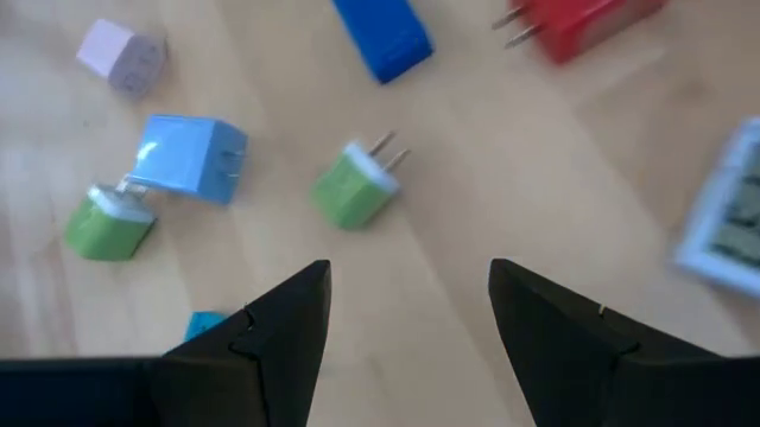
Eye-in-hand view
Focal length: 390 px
1. Need to know: does aligning with the small green plug require a leftward move of the jaws? Answer yes or no.
yes
2. In the approach direction, what's the distance between the fingertips and the small green plug?
7.6 centimeters
